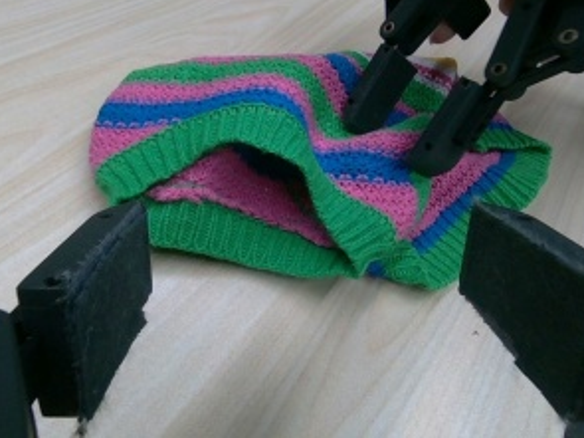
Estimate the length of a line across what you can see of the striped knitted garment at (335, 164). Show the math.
Actual span ≈ 21.3 cm
Opposite edges: (92, 142), (542, 183)
Span in pixels = sqrt((542 - 92)^2 + (183 - 142)^2) = 452 px
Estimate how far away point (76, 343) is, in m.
0.066
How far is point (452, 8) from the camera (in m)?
0.207
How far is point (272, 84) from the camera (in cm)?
17.2
